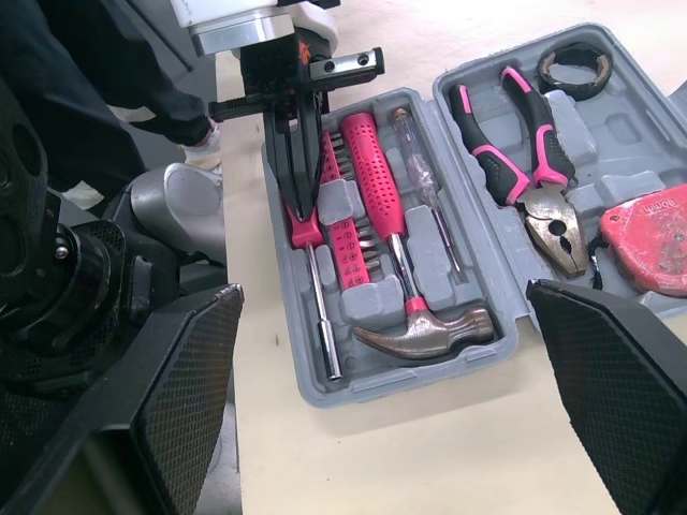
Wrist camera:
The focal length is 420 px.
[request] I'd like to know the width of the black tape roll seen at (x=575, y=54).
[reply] 43 millimetres
